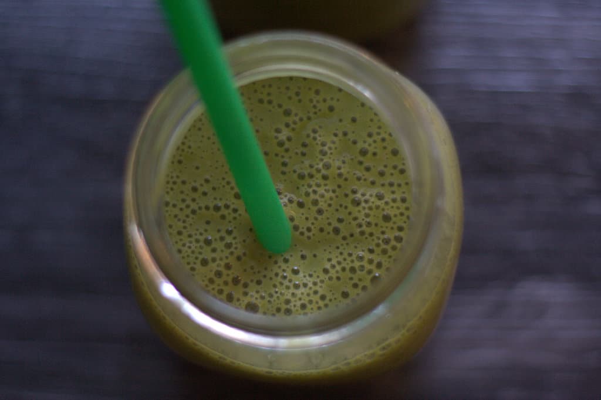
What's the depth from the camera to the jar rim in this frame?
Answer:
22.0cm.
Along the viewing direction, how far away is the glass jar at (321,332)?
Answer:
21.6cm.
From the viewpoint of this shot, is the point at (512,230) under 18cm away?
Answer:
No.
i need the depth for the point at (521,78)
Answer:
29.3cm.
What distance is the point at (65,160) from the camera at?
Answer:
28.7cm.
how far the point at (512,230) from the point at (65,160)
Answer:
12.9cm.
